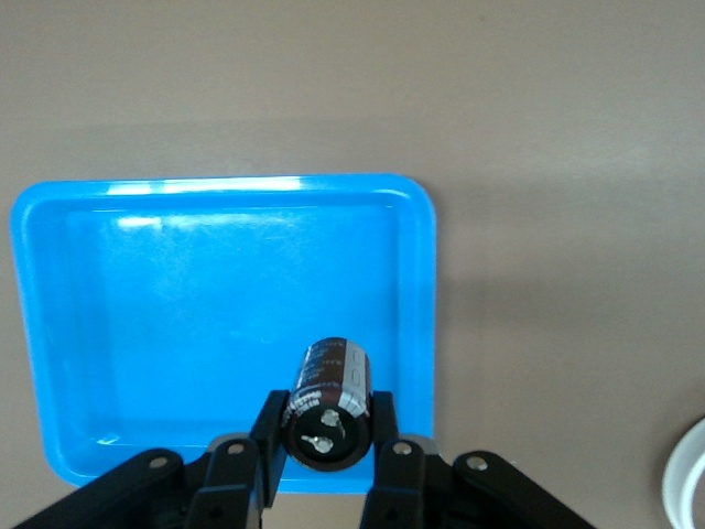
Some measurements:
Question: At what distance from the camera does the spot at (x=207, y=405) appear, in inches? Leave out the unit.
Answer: 15.0

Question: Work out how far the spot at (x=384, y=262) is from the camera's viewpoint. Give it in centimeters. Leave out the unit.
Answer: 35.2

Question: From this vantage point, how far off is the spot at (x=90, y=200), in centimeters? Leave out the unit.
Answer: 32.8

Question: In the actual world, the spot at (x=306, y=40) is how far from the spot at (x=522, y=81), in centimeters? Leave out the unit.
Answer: 16.8

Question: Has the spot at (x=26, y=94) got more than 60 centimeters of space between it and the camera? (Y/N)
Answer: N.

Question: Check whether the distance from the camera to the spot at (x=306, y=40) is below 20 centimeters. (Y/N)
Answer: N.

